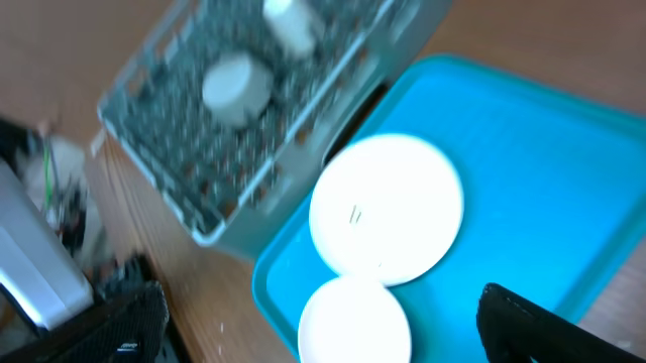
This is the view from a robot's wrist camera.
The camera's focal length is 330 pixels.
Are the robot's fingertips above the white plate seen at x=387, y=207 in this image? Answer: No.
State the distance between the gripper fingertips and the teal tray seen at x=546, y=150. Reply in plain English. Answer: 35.1 centimeters, roughly.
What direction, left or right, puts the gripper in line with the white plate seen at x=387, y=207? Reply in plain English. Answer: Right, judging by the image.
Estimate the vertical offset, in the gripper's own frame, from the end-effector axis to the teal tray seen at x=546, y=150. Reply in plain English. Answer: The gripper's vertical error to the teal tray seen at x=546, y=150, expressed in its own frame, is 4.3 centimeters down.
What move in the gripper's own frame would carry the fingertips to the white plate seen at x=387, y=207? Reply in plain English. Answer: The gripper should go 7.8 centimeters right, 12.1 centimeters down and 27.1 centimeters forward.
